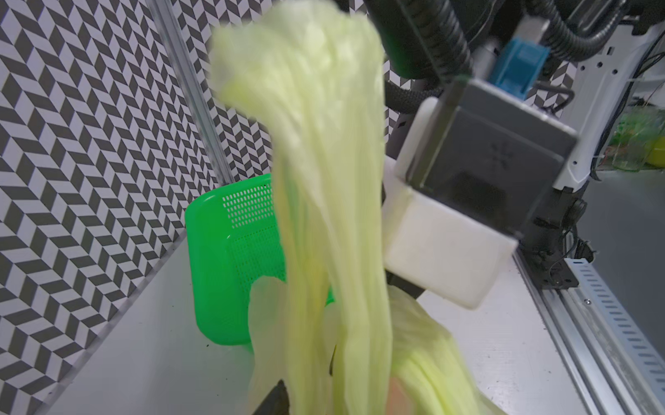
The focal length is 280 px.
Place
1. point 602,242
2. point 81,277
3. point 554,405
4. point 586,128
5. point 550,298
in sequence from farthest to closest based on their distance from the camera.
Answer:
1. point 602,242
2. point 81,277
3. point 550,298
4. point 586,128
5. point 554,405

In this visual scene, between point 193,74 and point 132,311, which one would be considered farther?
point 193,74

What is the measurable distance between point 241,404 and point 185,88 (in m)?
0.642

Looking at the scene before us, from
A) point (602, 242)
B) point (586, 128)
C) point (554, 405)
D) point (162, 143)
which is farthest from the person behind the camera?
point (162, 143)

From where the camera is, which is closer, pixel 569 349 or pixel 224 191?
pixel 569 349

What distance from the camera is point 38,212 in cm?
40.5

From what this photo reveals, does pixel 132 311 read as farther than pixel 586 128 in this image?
Yes

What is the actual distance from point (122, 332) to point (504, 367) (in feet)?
1.913

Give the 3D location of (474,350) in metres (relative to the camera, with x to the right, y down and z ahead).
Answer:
(0.201, 0.191, 0.366)

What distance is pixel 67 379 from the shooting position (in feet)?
1.342

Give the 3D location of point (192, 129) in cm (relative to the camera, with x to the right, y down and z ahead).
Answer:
(-33.2, -17.1, 71.2)

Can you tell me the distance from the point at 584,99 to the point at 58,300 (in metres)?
0.762

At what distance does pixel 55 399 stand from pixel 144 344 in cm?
11.3

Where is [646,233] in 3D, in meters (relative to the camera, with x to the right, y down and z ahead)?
(0.606, 0.045, 0.492)

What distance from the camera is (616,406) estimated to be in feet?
0.953

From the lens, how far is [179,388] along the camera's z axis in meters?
0.375

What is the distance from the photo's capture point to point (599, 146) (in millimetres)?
362

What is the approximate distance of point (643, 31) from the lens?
285mm

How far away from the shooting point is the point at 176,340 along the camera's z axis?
17.12 inches

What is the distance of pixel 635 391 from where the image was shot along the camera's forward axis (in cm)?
30.1

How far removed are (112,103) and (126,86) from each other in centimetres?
4.7

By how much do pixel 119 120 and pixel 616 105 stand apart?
745 millimetres

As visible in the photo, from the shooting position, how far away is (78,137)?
0.461 metres
